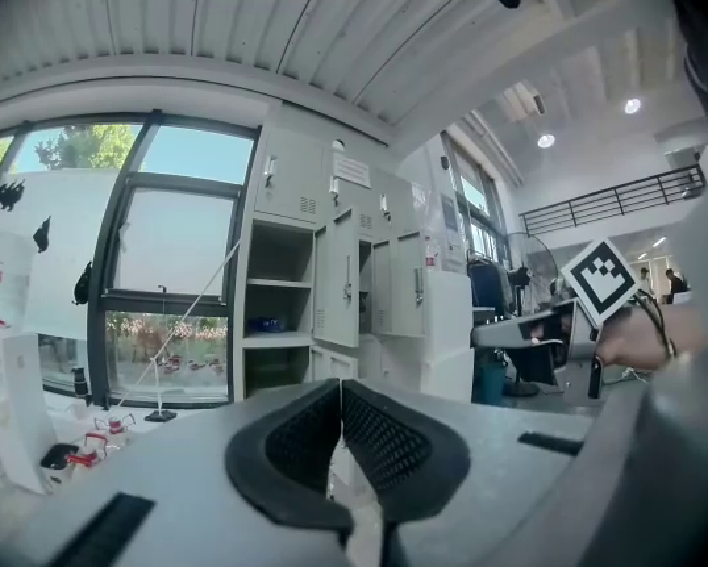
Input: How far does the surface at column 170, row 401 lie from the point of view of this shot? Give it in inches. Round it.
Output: The z-distance from the camera to the surface at column 170, row 401 is 33 inches.
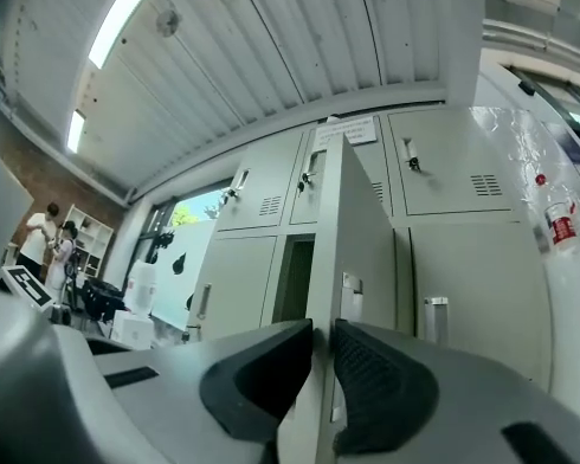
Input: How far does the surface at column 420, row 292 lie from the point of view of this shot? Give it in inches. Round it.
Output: The z-distance from the camera to the surface at column 420, row 292 is 10 inches.
